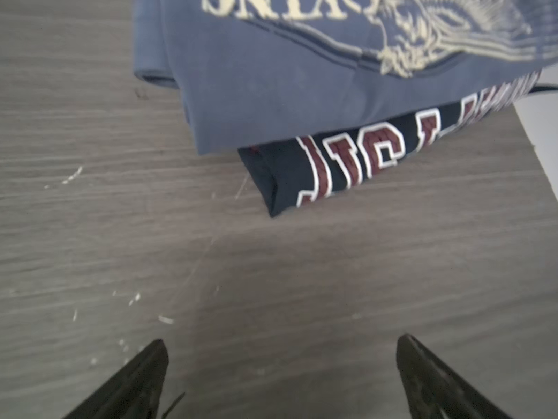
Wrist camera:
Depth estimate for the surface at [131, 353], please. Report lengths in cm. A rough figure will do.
11 centimeters.
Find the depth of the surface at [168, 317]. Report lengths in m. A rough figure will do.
0.12 meters.
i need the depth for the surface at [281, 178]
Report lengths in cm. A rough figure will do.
12 centimeters.
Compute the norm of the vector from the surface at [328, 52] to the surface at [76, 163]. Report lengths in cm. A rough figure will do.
14 centimeters.
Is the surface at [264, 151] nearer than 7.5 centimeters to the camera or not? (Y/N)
N.
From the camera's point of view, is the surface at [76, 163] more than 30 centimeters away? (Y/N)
N.
